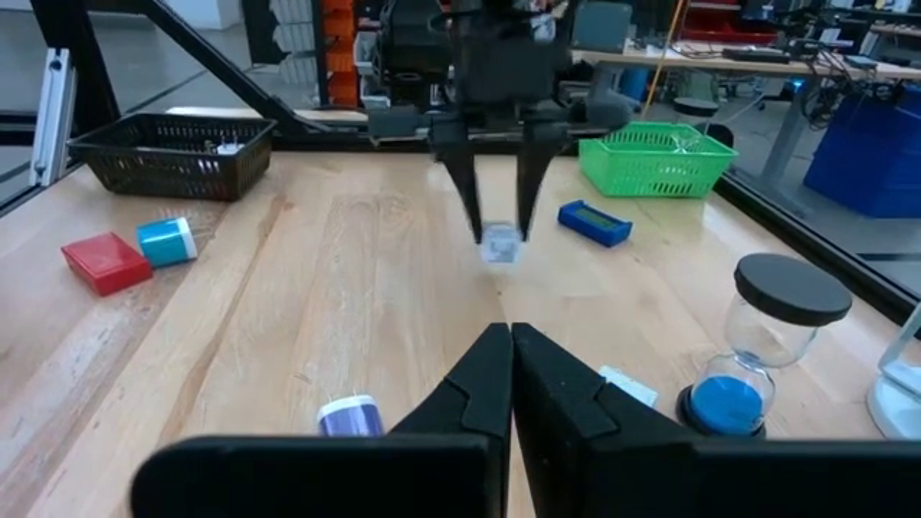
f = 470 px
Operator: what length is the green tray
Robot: End to end, the green tray spans about 0.165 m.
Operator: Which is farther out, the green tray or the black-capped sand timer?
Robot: Seen from the camera, of the green tray and the black-capped sand timer the further one is the green tray.
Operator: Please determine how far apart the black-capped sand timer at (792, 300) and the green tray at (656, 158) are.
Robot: Measured in 3D, the distance from the black-capped sand timer at (792, 300) to the green tray at (656, 158) is 0.329 m.
